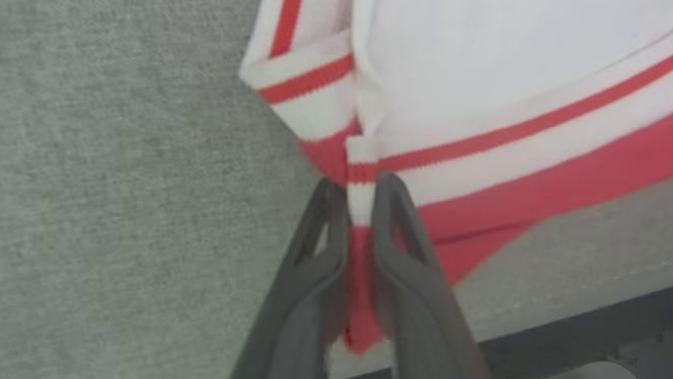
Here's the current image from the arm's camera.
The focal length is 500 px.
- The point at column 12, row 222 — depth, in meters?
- 0.128 m.
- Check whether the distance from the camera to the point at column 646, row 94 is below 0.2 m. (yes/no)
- Yes.
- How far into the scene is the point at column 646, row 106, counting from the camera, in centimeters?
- 14.0 cm.
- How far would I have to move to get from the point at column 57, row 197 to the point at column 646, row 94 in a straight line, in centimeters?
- 16.3 cm.
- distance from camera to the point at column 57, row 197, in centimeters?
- 12.8 cm.
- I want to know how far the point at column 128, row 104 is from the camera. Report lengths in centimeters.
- 12.5 cm.
